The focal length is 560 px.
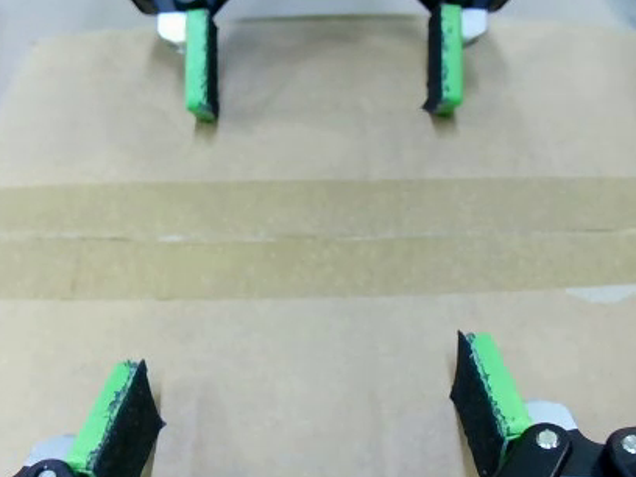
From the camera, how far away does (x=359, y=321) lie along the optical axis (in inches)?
6.76

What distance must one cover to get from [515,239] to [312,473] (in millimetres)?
102

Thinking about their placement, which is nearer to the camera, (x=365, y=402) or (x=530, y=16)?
(x=365, y=402)

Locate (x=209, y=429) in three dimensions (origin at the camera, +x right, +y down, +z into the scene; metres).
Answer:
(-0.030, 0.055, 0.153)

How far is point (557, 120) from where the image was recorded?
0.707 feet

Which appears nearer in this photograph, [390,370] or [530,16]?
[390,370]

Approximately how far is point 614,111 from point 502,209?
3.13 inches

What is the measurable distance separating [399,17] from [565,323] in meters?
0.168

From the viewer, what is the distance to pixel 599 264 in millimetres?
178

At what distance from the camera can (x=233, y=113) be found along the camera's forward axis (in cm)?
23.0

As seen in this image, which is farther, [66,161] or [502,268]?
[66,161]

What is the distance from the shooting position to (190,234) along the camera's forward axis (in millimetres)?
197

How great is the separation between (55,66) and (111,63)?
0.033 meters

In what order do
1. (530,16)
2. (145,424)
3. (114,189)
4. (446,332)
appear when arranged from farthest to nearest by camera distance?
(530,16) → (114,189) → (446,332) → (145,424)

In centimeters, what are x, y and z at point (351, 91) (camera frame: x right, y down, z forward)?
(1.5, -6.2, 23.3)

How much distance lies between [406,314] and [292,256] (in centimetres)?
4.3

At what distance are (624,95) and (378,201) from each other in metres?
0.128

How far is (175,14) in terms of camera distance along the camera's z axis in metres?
0.213

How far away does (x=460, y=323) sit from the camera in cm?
17.1

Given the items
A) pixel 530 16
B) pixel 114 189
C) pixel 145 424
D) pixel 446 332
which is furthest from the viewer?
pixel 530 16

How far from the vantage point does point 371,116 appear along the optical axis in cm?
22.4

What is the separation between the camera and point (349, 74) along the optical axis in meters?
0.238

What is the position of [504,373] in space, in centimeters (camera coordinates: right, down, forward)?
(4.4, 3.2, 12.6)
